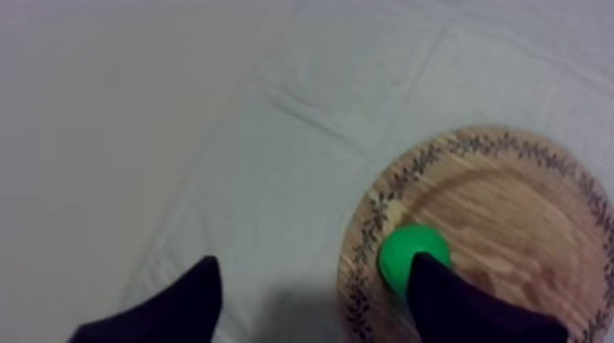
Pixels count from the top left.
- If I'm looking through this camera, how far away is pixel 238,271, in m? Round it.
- 0.47m
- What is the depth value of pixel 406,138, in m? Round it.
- 0.44m
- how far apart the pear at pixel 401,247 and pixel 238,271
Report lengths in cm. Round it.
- 23cm
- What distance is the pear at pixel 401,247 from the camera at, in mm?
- 357mm
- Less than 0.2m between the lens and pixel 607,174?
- no
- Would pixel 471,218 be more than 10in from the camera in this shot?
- yes
